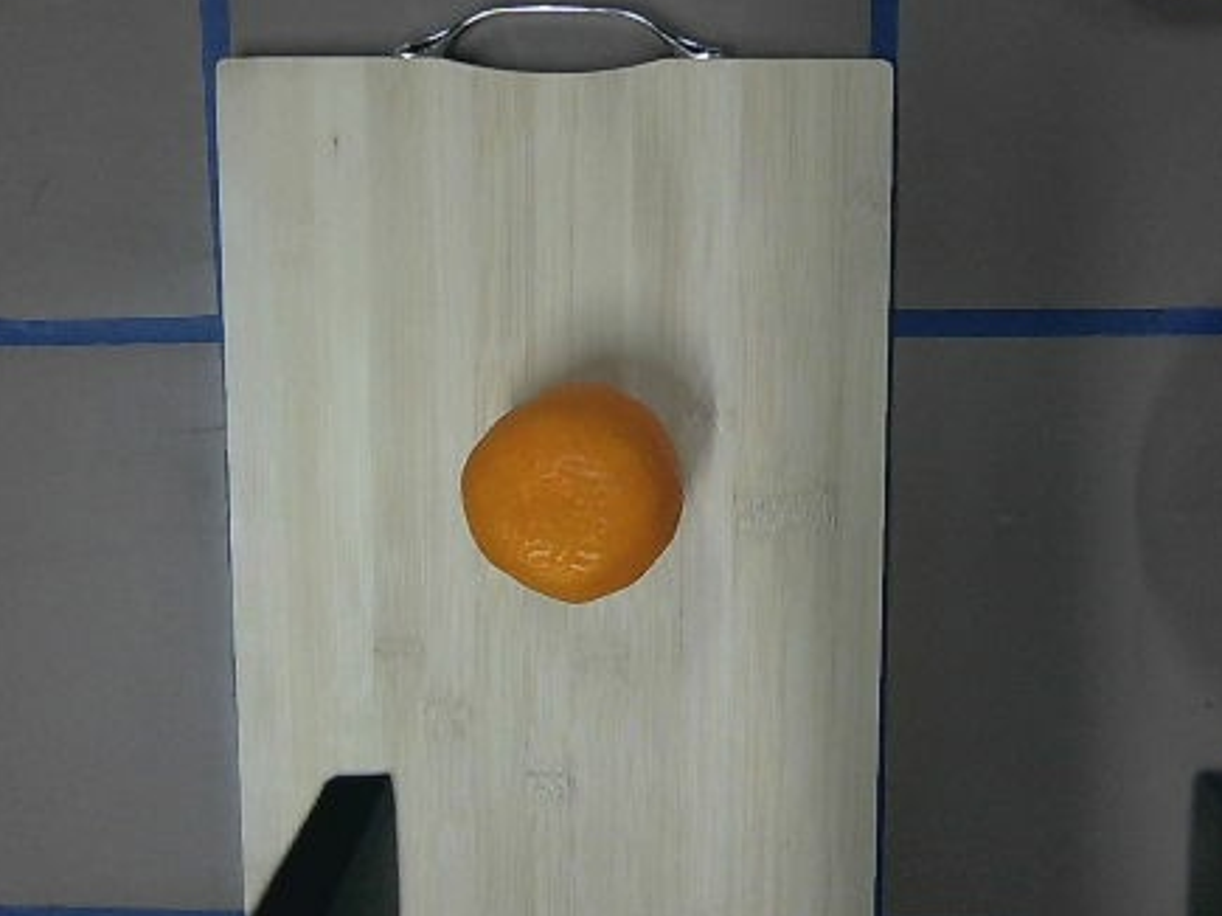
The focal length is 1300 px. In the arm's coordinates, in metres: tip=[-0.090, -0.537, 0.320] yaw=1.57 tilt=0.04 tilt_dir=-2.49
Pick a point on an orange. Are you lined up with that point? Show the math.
Orange: at (574, 490)
Where the gripper would land: (746, 431)
Offset right in the picture ~ -0.055 m
Offset up in the picture ~ -0.008 m
Picture right, in the arm's axes = (cos(yaw), sin(yaw)) = (cos(1.57), sin(1.57)) = (0.001, 1.000)
Picture up, in the arm's axes = (-sin(yaw), cos(yaw)) = (-1.000, 0.001)
Move = offset right * picture right + offset up * picture up = -0.055 * (0.001, 1.000) + (-0.008) * (-1.000, 0.001) = (0.008, -0.055) m
New position = tip + move = (-0.090, -0.537) + (0.008, -0.055) = (-0.082, -0.592) m
Distance to move = sqrt(0.008**2 + (-0.055)**2) = 0.056 m
Lined up (within 0.02 m)? 0.056 >= 0.02, so no
